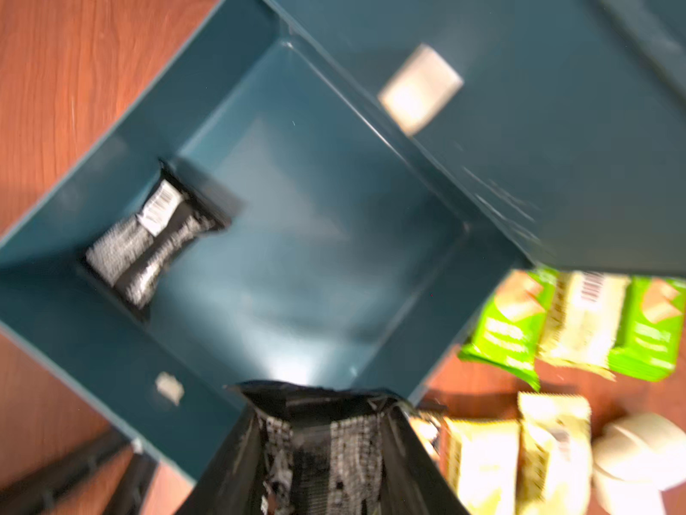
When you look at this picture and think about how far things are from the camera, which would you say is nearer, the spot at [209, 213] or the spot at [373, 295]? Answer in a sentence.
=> Of the spot at [209, 213] and the spot at [373, 295], nearest the camera position is the spot at [209, 213].
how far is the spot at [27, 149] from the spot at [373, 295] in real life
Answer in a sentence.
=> The straight-line distance between the spot at [373, 295] and the spot at [27, 149] is 0.239 m.
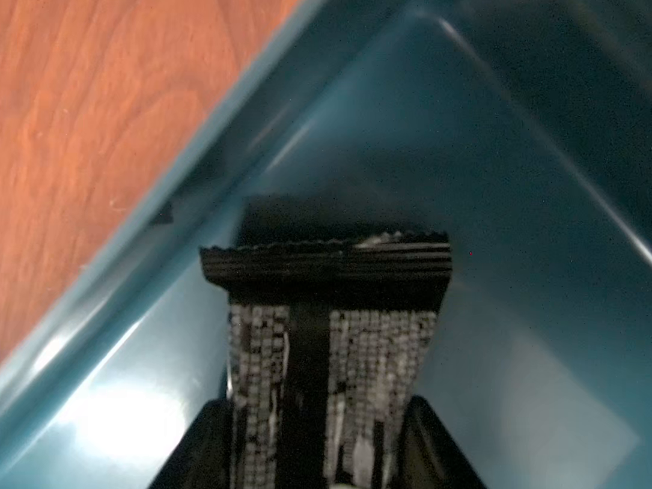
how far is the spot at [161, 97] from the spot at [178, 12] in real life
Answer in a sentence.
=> The straight-line distance between the spot at [178, 12] and the spot at [161, 97] is 0.020 m.
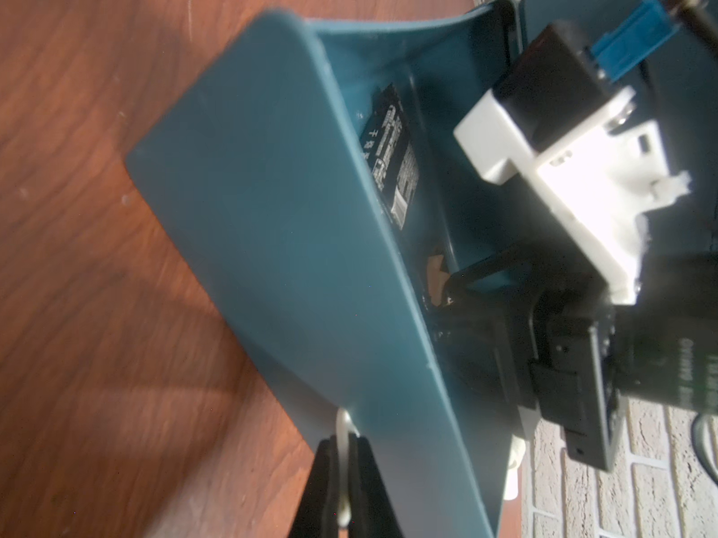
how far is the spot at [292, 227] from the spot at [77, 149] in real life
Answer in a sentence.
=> The straight-line distance between the spot at [77, 149] and the spot at [292, 227] is 0.057 m.
